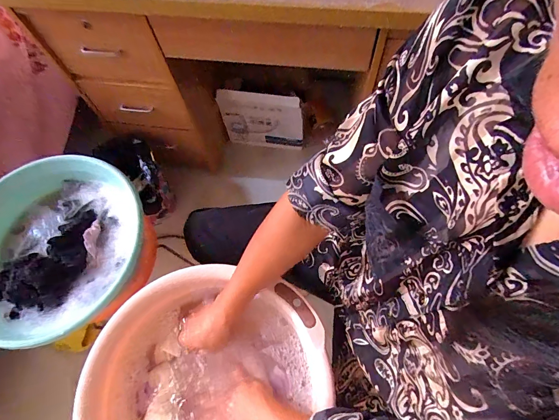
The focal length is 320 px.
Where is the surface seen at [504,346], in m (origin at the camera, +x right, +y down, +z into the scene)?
(0.143, 0.086, 0.204)

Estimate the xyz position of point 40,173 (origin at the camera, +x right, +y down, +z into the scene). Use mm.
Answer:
(-483, -73, 650)

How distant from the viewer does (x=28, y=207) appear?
2.179 ft

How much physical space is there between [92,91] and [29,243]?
0.50 m

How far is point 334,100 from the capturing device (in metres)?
1.18

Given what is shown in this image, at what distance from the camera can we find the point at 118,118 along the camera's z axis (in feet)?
3.22

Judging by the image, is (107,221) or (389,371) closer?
(389,371)

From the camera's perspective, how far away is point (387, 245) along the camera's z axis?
30.0cm

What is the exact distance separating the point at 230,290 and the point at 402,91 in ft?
1.13

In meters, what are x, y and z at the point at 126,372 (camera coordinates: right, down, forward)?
(-0.244, 0.258, 0.512)

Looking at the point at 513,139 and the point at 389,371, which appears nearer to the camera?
the point at 513,139

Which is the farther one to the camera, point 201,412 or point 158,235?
point 158,235

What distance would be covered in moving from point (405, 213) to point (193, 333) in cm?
40.4

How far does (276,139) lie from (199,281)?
84.2 cm

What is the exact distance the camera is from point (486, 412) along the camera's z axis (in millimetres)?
214

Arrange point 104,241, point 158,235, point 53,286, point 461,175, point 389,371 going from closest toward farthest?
1. point 461,175
2. point 389,371
3. point 53,286
4. point 104,241
5. point 158,235

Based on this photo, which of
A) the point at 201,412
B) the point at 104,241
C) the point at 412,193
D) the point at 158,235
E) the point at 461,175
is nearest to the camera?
the point at 461,175

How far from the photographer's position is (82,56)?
80.5 cm

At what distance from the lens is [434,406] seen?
25.6 cm

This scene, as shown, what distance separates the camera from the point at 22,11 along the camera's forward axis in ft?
2.15

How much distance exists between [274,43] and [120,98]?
0.53 m

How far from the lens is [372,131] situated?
12.01 inches

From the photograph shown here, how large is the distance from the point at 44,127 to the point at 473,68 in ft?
3.72
